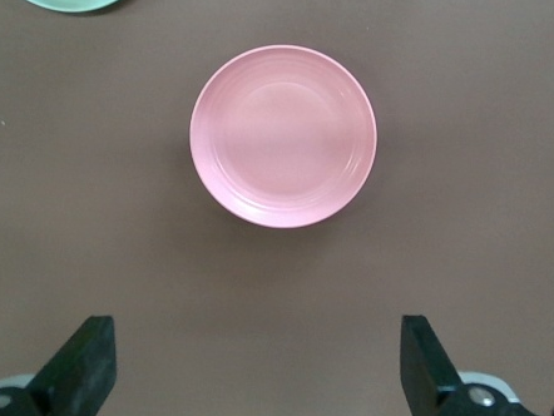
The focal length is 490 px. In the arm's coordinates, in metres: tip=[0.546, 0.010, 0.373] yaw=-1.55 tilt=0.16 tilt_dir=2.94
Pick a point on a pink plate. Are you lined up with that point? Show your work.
Pink plate: pixel (283, 135)
Where the gripper would land: (291, 117)
Offset right in the picture: about -0.009 m
Offset up in the picture: about -0.020 m
Picture right, in the arm's axes = (cos(yaw), sin(yaw)) = (cos(-1.55), sin(-1.55)) = (0.021, -1.000)
Picture up, in the arm's axes = (-sin(yaw), cos(yaw)) = (1.000, 0.021)
Move = offset right * picture right + offset up * picture up = -0.009 * (0.021, -1.000) + (-0.020) * (1.000, 0.021) = (-0.020, 0.009) m
Target = tip + move = (0.546, 0.010) + (-0.020, 0.009) = (0.526, 0.019) m
Distance to move = sqrt((-0.020)^2 + 0.009^2) = 0.022 m
Lined up (within 0.02 m)? 0.022 >= 0.02, so no
